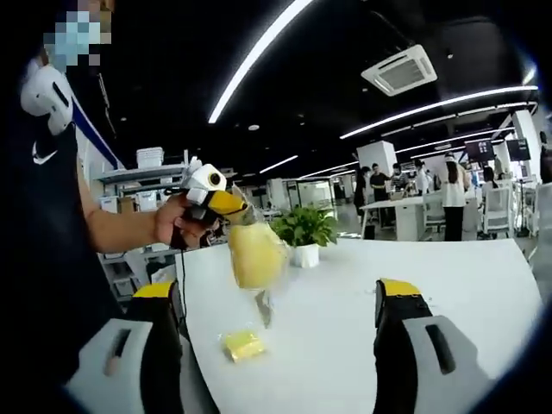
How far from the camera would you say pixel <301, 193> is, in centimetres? 576.6 centimetres.
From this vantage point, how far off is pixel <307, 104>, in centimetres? 297.0 centimetres.
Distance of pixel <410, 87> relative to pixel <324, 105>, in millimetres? 1695 millimetres.
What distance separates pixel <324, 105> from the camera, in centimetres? 300.9 centimetres.
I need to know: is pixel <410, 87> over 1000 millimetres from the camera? Yes.
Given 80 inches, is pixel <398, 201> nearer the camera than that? No.
